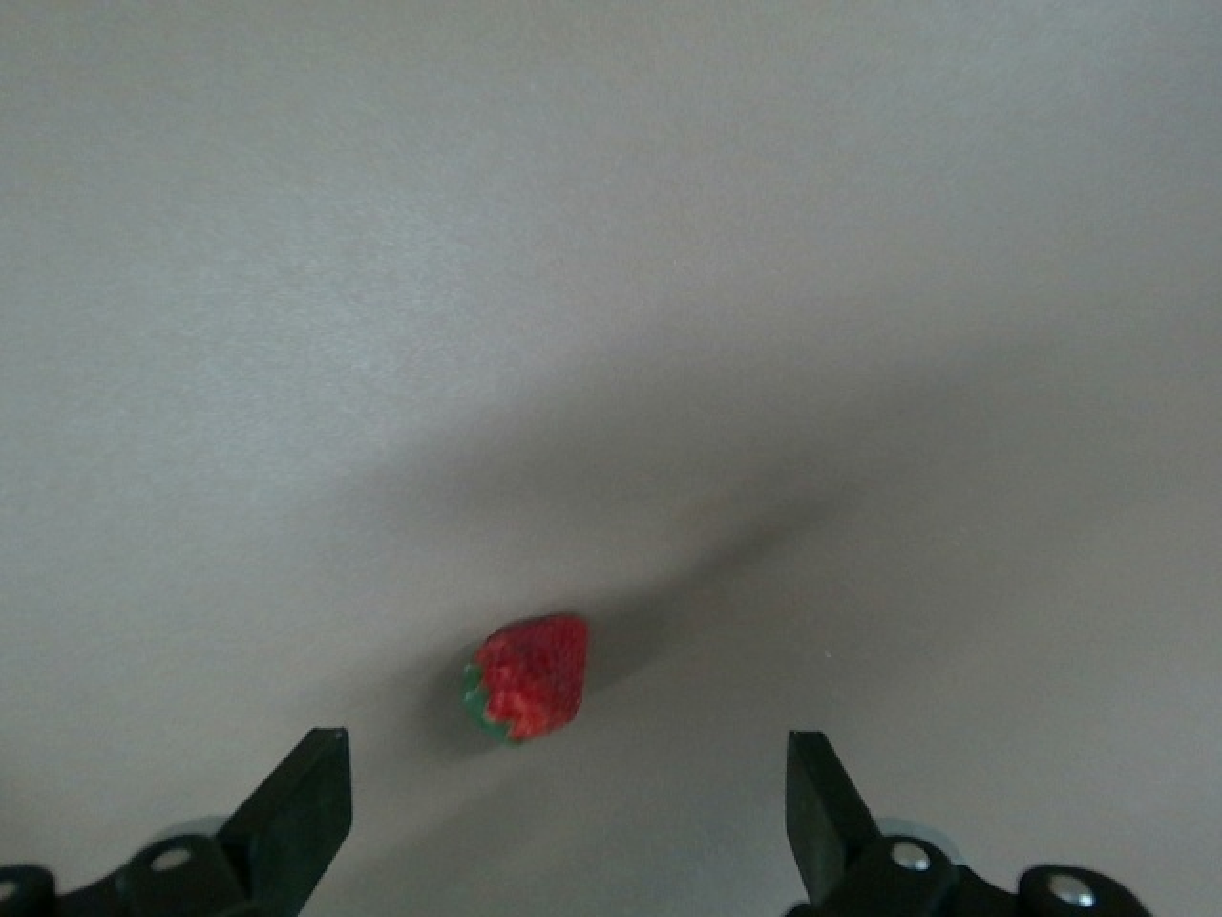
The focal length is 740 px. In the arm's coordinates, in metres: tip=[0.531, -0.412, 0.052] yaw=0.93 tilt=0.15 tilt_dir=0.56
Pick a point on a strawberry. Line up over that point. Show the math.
Strawberry: at (524, 679)
Where the gripper would land: (561, 686)
Error right in the image ≈ -0.010 m
Error up in the image ≈ 0.003 m
Image right, in the arm's axes = (cos(yaw), sin(yaw)) = (cos(0.93), sin(0.93)) = (0.598, 0.802)
Image up, in the arm's axes = (-sin(yaw), cos(yaw)) = (-0.802, 0.598)
Move = error right · image right + error up · image up = -0.010 · (0.598, 0.802) + 0.003 · (-0.802, 0.598) = (-0.008, -0.006) m
Goal = tip + move = (0.531, -0.412) + (-0.008, -0.006) = (0.523, -0.418) m
Distance to move = √((-0.008)² + (-0.006)²) = 0.010 m
Lined up to begin with (within 0.02 m)? 0.010 < 0.02, so yes
